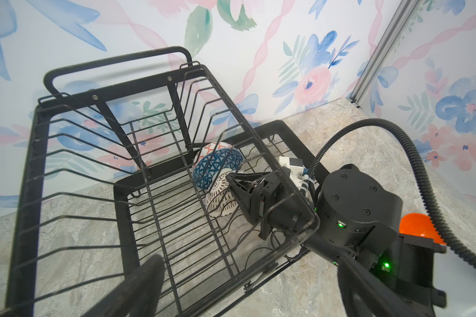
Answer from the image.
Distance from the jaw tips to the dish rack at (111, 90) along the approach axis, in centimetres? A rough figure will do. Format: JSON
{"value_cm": 19}
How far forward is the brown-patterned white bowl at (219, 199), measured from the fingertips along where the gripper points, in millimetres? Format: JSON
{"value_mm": 224}
